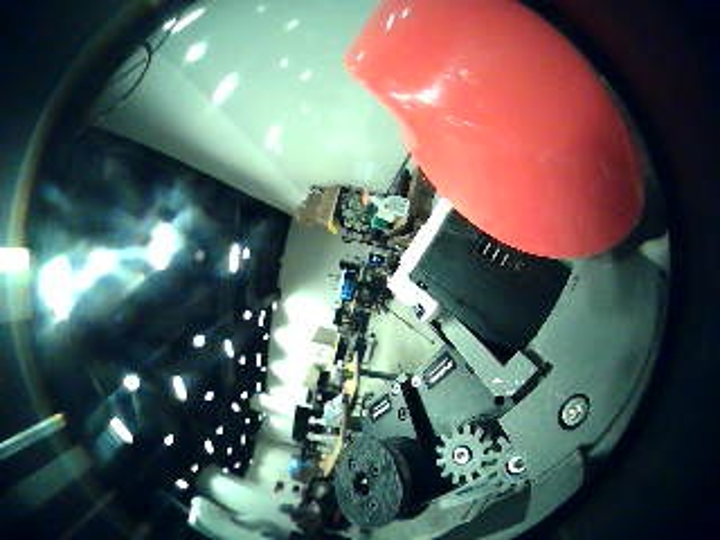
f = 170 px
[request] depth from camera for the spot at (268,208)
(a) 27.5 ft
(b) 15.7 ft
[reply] (b)
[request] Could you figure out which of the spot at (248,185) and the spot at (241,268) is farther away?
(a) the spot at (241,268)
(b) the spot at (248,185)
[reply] (a)
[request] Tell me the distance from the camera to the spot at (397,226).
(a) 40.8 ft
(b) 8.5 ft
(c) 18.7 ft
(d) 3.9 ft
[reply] (d)
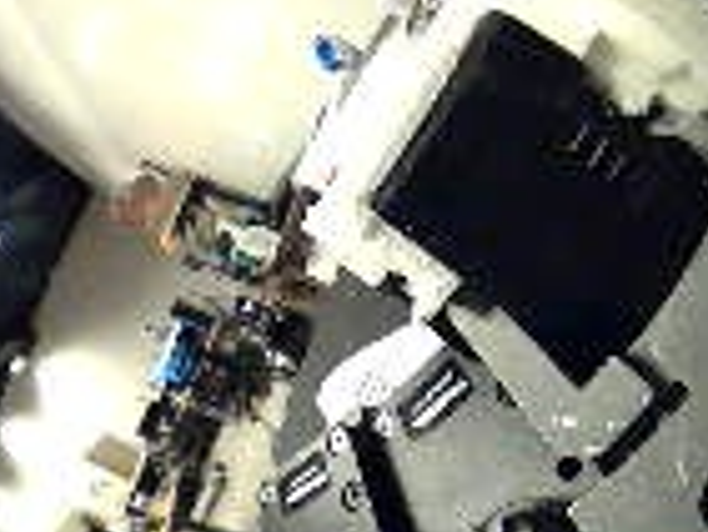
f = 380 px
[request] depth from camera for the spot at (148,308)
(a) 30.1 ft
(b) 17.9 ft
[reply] (b)
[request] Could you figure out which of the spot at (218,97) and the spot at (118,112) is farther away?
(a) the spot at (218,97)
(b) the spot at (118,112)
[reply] (b)
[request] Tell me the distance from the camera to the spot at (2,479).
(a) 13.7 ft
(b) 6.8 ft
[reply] (a)
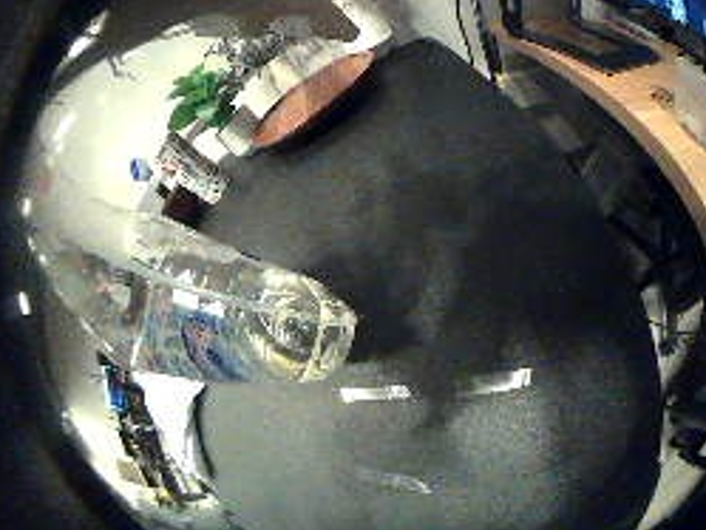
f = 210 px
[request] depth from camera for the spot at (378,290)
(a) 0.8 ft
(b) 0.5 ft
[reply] (b)
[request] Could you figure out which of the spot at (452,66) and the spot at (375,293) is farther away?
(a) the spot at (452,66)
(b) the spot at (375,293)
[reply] (a)
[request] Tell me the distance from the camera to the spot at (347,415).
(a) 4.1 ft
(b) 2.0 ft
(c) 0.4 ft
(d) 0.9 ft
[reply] (c)
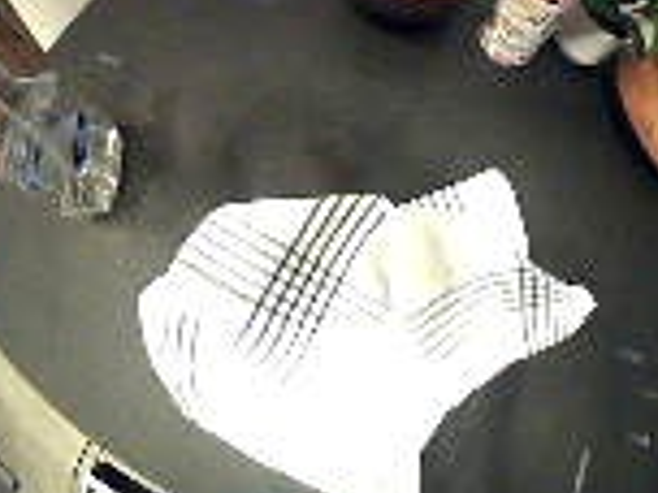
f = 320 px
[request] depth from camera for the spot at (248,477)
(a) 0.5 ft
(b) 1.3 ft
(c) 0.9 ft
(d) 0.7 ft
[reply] (c)
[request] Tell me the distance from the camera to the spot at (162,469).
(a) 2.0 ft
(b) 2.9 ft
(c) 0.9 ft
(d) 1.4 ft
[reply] (c)
